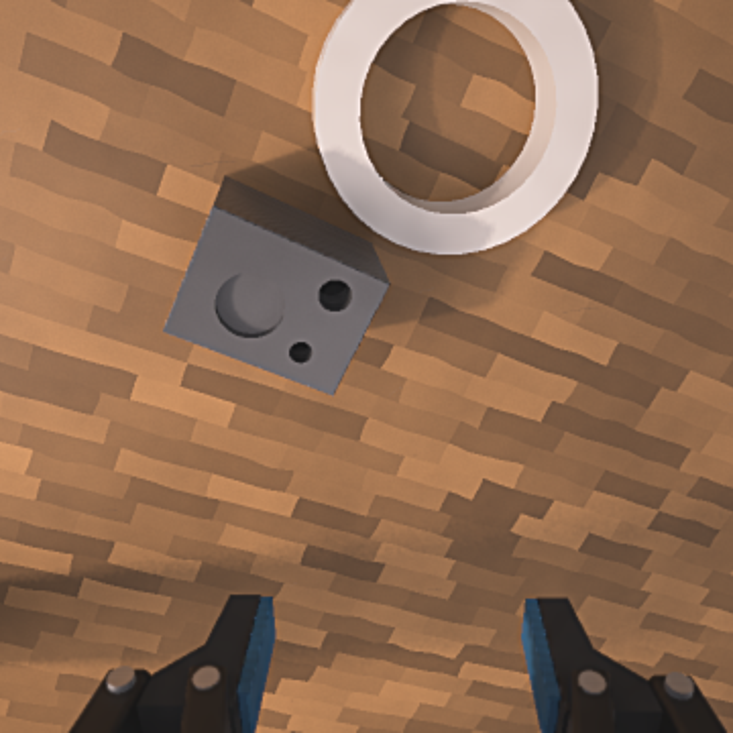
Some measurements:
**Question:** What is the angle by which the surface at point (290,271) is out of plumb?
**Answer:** 90 deg

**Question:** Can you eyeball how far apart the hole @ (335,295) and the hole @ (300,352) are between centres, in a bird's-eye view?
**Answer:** 2.5 centimetres

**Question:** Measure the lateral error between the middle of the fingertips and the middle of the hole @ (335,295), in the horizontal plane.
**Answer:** 2.6 centimetres

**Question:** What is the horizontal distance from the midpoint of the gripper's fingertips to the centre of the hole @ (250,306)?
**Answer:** 4.1 centimetres

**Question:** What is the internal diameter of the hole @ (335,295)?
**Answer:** 1.2 centimetres

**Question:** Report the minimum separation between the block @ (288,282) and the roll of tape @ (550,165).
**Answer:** 0.9 centimetres

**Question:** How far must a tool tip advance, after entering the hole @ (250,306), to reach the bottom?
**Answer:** 0.5 centimetres

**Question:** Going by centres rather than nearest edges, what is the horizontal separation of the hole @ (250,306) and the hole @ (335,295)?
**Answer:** 3.0 centimetres

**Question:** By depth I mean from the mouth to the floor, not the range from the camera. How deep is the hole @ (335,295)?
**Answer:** 1.9 centimetres

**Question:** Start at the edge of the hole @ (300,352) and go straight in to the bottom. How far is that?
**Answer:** 1.2 centimetres

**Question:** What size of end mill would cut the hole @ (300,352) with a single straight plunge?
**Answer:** 0.9 centimetres

